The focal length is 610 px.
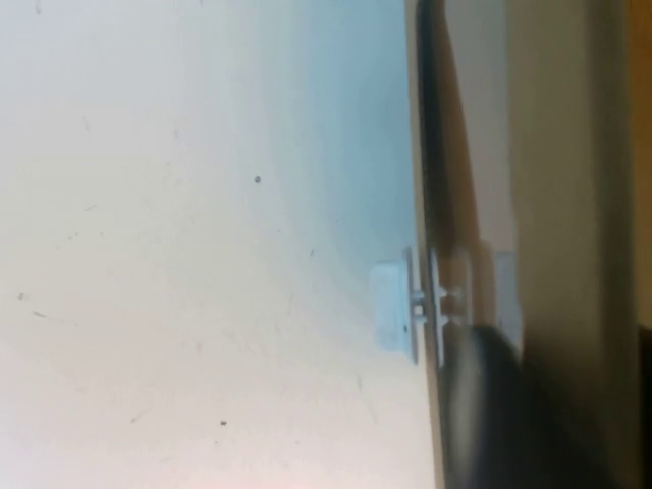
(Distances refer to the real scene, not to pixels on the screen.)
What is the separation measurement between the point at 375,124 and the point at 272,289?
0.344ft

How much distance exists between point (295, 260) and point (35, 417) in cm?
14.9

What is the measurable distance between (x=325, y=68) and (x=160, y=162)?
100 millimetres

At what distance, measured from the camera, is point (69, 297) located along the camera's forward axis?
0.31m

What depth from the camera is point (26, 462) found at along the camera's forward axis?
0.30m

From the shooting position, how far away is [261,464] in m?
0.32

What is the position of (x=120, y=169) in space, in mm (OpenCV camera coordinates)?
(-99, -41, 310)

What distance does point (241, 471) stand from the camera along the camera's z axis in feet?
1.04

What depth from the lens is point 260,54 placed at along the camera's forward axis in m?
0.32

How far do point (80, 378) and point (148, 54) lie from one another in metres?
0.17

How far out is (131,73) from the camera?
0.31 m

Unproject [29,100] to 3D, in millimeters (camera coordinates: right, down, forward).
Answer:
(-141, -74, 304)

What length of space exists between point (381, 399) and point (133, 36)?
228 millimetres

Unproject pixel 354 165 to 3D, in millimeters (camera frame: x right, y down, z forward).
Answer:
(19, -46, 330)

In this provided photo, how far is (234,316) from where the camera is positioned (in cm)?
31.8

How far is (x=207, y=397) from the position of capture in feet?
1.03

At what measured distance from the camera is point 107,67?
31.0cm

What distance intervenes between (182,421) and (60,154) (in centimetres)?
14.6
